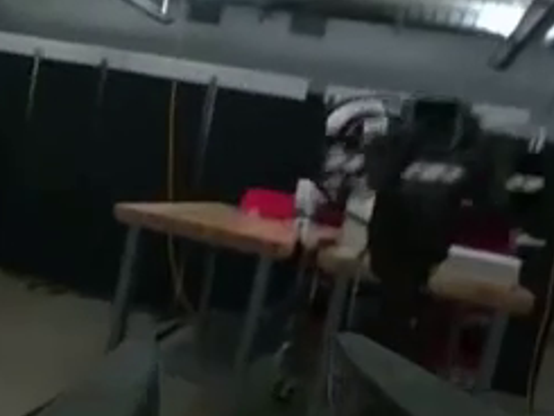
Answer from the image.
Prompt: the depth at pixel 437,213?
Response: ~0.63 m

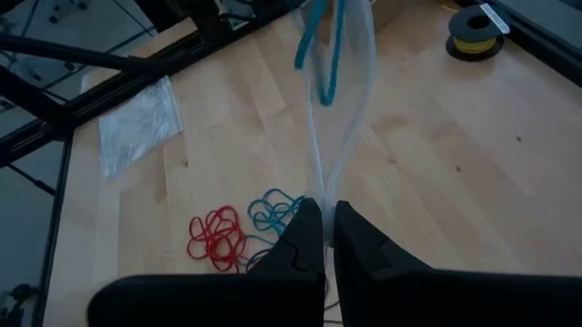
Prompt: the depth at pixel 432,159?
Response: ~0.33 m

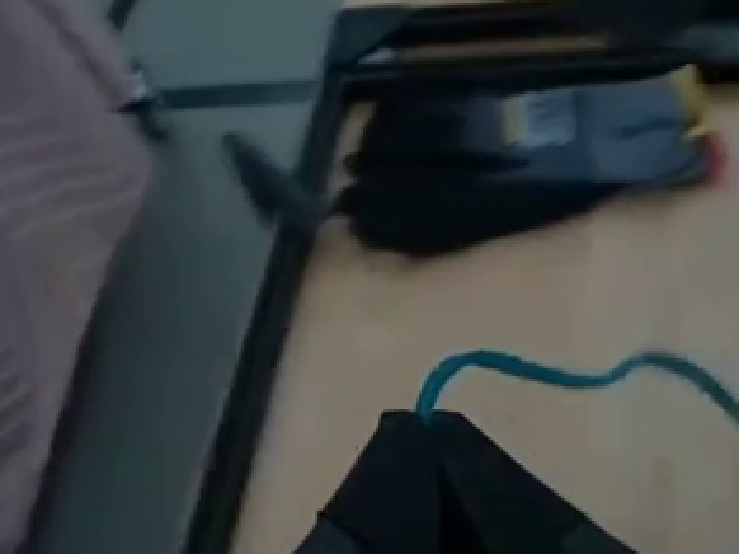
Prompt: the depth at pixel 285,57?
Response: ~1.78 m

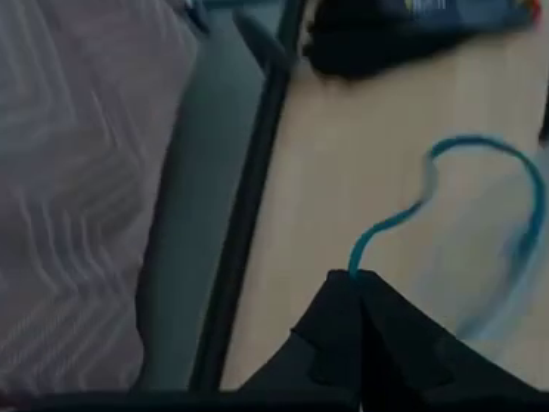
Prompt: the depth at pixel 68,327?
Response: ~1.00 m

